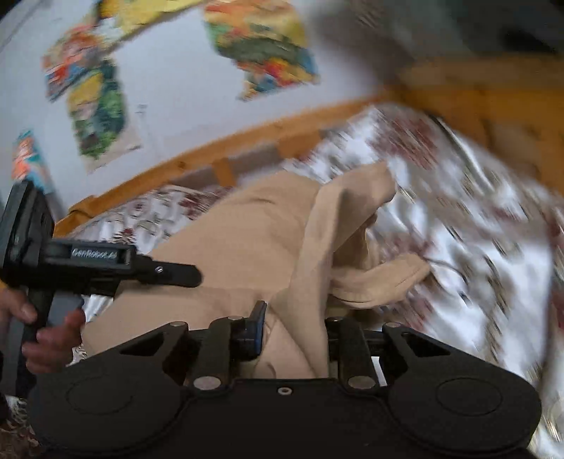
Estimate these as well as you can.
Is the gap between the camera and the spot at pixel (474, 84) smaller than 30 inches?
Yes
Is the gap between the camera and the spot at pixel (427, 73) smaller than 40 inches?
Yes
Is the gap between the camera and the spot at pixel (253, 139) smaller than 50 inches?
Yes
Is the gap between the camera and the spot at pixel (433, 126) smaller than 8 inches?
No
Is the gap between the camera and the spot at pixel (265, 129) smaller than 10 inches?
No
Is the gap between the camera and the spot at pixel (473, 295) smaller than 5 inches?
No
